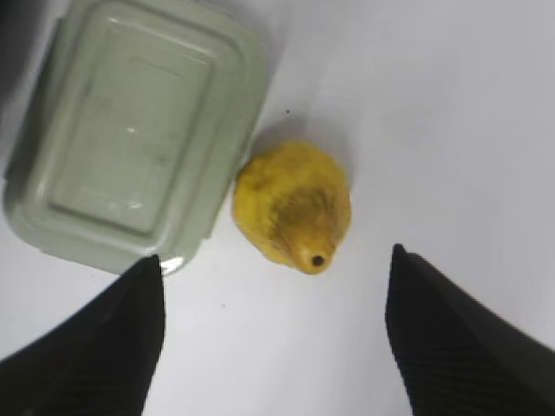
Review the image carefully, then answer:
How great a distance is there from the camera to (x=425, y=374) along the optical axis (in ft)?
0.330

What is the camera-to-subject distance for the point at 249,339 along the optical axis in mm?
311

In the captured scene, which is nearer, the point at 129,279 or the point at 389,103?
the point at 129,279

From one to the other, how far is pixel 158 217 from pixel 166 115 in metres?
0.052

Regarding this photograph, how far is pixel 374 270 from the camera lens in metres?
0.309

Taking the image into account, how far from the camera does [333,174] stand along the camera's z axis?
249 mm

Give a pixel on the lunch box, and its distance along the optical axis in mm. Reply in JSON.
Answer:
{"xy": [136, 122], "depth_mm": 229}

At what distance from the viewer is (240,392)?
31.7 centimetres

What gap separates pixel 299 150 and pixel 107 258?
11.8cm

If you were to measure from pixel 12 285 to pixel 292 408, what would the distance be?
200 mm

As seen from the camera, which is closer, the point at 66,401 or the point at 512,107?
the point at 66,401

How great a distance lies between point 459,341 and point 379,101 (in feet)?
0.760

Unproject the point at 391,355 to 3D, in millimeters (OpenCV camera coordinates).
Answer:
(78, 101, 319)

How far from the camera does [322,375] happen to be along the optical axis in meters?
0.318

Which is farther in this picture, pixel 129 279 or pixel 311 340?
pixel 311 340

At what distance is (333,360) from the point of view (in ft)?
1.040

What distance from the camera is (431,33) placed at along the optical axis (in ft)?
0.949

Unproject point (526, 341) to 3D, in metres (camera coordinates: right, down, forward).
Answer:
(0.043, 0.023, 0.080)
